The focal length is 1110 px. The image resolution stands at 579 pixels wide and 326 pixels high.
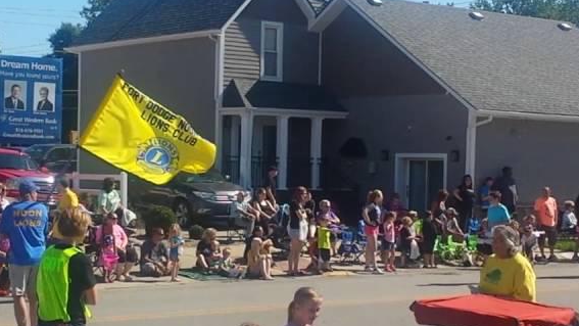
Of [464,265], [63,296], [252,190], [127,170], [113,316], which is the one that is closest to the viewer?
[63,296]

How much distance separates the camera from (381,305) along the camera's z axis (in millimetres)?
16601

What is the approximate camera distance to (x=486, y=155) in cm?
3114

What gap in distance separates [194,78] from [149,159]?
46.5 ft

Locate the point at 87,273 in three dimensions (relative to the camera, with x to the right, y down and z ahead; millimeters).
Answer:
(-1380, 752, 7520)

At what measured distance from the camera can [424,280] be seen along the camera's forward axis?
69.4 feet

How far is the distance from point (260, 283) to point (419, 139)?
12971 millimetres

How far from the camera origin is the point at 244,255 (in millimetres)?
21741

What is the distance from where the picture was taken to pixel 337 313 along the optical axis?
15.4 m

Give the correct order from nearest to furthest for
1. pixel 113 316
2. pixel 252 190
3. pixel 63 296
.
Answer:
pixel 63 296 < pixel 113 316 < pixel 252 190

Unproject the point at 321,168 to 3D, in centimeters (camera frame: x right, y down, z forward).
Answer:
(96, 15, 3413)

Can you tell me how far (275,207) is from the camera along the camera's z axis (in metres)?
23.9

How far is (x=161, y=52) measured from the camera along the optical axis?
34.6m

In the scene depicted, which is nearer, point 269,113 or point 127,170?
point 127,170

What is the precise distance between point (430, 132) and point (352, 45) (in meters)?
4.08

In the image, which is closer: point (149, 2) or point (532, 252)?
point (532, 252)

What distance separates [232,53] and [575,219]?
11.0 metres

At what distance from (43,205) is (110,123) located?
23.6 feet

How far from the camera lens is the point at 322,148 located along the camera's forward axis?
3437 centimetres

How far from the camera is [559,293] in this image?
18992mm

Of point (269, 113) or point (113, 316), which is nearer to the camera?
point (113, 316)

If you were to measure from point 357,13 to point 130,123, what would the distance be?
51.8 feet

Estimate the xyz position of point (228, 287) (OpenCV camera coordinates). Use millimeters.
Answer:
(-1053, 2128, 19001)
